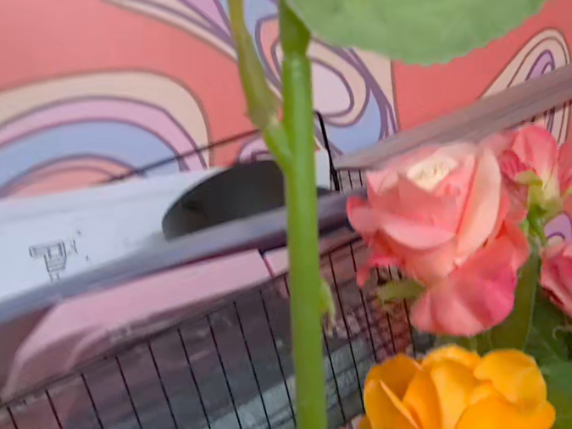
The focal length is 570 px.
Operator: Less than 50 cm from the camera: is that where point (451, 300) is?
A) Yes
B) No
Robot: A) Yes
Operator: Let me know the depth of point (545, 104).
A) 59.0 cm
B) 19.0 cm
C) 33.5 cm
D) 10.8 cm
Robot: A) 59.0 cm
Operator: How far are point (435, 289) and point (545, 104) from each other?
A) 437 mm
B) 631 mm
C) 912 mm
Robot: A) 437 mm
